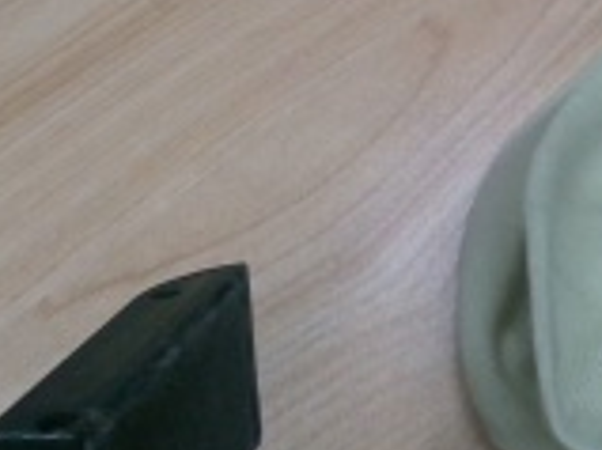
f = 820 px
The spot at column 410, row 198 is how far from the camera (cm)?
The spot at column 410, row 198 sits about 16.0 cm away.

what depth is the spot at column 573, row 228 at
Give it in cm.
Around 13.6 cm.

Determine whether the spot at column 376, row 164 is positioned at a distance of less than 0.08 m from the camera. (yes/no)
no

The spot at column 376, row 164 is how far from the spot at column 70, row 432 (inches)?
Approximately 4.2 in.

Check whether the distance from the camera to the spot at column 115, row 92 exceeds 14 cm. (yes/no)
yes

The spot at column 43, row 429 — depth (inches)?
The spot at column 43, row 429 sits about 2.8 in away.

